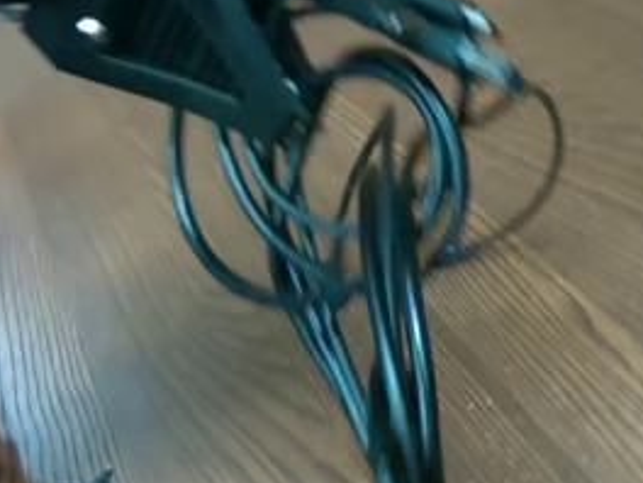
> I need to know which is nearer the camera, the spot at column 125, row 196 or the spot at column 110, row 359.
spot at column 110, row 359
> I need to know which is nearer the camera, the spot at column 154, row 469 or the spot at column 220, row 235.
spot at column 154, row 469
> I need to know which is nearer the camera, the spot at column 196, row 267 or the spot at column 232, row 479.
spot at column 232, row 479
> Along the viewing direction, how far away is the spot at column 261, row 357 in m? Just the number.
0.532
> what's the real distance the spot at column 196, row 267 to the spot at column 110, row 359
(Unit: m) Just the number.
0.090
